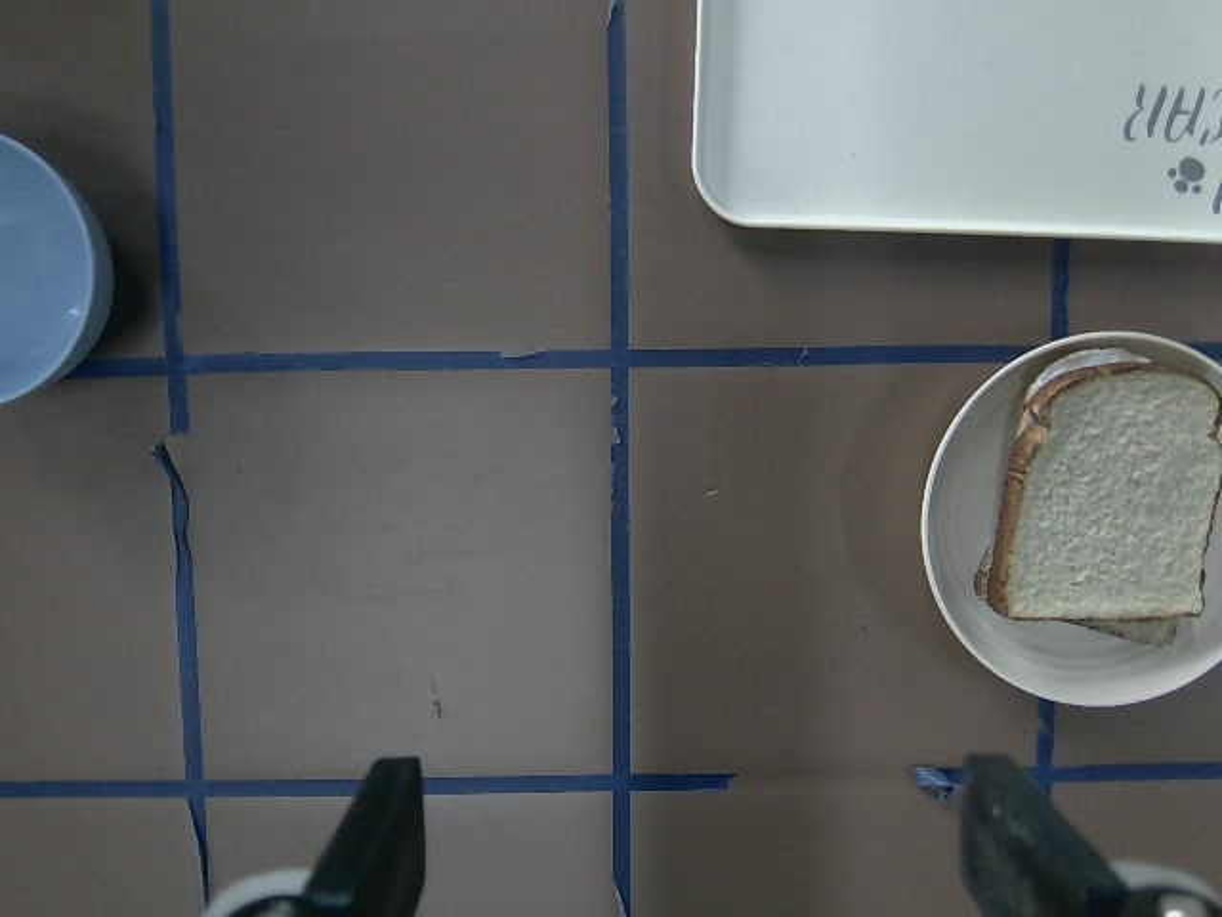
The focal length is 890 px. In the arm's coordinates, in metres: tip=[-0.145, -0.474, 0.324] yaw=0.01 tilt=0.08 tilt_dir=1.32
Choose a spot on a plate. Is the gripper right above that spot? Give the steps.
Plate: at (1066, 663)
Where the gripper would land: (631, 545)
Offset right in the picture ≈ 0.236 m
Offset up in the picture ≈ -0.068 m
Picture right, in the arm's axes = (cos(yaw), sin(yaw)) = (cos(0.01), sin(0.01)) = (1.000, 0.010)
Picture up, in the arm's axes = (-sin(yaw), cos(yaw)) = (-0.010, 1.000)
Move = offset right × picture right + offset up × picture up = 0.236 × (1.000, 0.010) + (-0.068) × (-0.010, 1.000) = (0.237, -0.066) m
Target = tip + move = (-0.145, -0.474) + (0.237, -0.066) = (0.092, -0.540) m
Length of the move = √(0.237² + (-0.066)²) = 0.246 m
Lined up (within 0.02 m)? 0.246 ≥ 0.02, so no
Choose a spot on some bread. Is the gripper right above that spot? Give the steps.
Bread: at (1114, 472)
Where the gripper would land: (631, 545)
Offset right in the picture ≈ 0.240 m
Offset up in the picture ≈ 0.039 m
Picture right, in the arm's axes = (cos(yaw), sin(yaw)) = (cos(0.01), sin(0.01)) = (1.000, 0.010)
Picture up, in the arm's axes = (-sin(yaw), cos(yaw)) = (-0.010, 1.000)
Move = offset right × picture right + offset up × picture up = 0.240 × (1.000, 0.010) + 0.039 × (-0.010, 1.000) = (0.240, 0.041) m
Target = tip + move = (-0.145, -0.474) + (0.240, 0.041) = (0.095, -0.433) m
Length of the move = √(0.240² + 0.041²) = 0.243 m
Lined up (within 0.02 m)? 0.243 ≥ 0.02, so no
